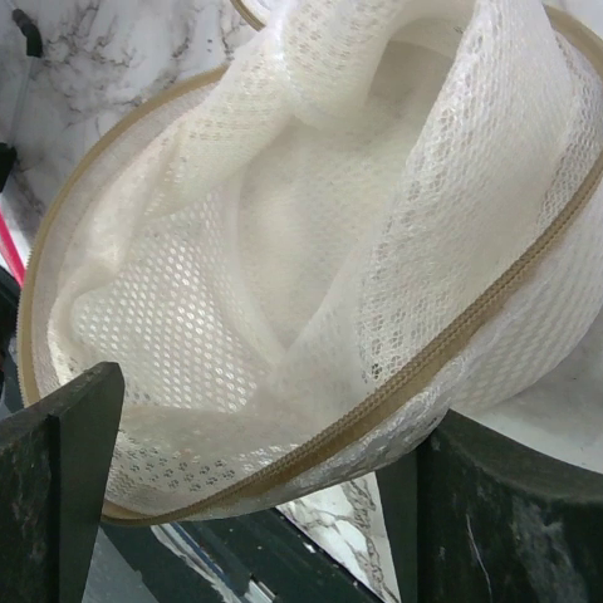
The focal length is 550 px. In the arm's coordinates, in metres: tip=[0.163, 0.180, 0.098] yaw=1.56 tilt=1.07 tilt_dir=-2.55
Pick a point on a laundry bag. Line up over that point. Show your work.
Laundry bag: pixel (328, 248)
Going straight down, the gripper lands at: (408, 340)
Gap right in the picture ≈ 0.004 m
Gap up in the picture ≈ 0.035 m
Picture right, in the arm's axes = (cos(yaw), sin(yaw)) = (cos(1.56), sin(1.56)) = (0.011, 1.000)
Picture up, in the arm's axes = (-sin(yaw), cos(yaw)) = (-1.000, 0.011)
Move = gap right × picture right + gap up × picture up = 0.004 × (0.011, 1.000) + 0.035 × (-1.000, 0.011) = (-0.035, 0.004) m
Target = tip + move = (0.163, 0.180) + (-0.035, 0.004) = (0.128, 0.184) m
Length of the move = √((-0.035)² + 0.004²) = 0.035 m
Lined up to begin with (within 0.02 m)? 0.035 ≥ 0.02, so no
